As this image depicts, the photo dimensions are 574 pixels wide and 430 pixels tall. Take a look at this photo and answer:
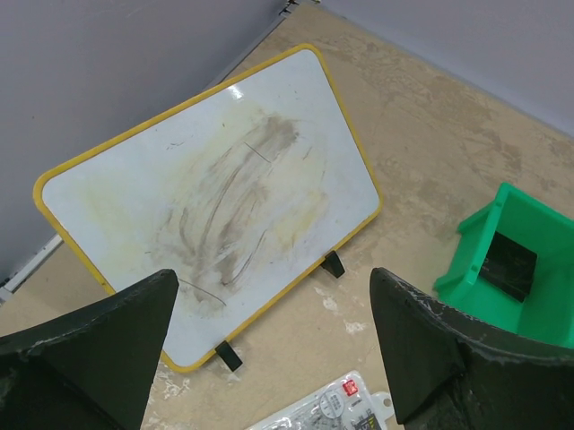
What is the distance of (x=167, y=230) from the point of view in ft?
1.001

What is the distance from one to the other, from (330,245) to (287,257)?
0.056 metres

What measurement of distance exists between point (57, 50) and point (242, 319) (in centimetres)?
31.3

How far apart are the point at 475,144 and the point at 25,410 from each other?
0.587 m

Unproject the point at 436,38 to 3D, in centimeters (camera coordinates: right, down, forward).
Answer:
(24.4, -30.2, 58.1)

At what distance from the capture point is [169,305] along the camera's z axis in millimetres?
139

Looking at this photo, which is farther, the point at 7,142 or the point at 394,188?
the point at 394,188

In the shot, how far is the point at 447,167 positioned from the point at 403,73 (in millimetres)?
182

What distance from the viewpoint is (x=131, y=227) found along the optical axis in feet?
0.952

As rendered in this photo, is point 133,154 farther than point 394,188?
No

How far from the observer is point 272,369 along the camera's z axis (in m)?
0.359

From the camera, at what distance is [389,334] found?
120 millimetres

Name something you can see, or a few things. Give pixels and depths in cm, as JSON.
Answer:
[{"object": "whiteboard", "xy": [224, 179], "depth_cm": 32.8}]

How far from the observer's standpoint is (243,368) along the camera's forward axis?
356mm

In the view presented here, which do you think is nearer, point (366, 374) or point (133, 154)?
point (133, 154)

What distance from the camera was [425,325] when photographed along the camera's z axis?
0.294ft

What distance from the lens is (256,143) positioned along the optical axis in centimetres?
34.1

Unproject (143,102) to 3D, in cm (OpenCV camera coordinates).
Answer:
(-19.2, -15.0, 45.0)
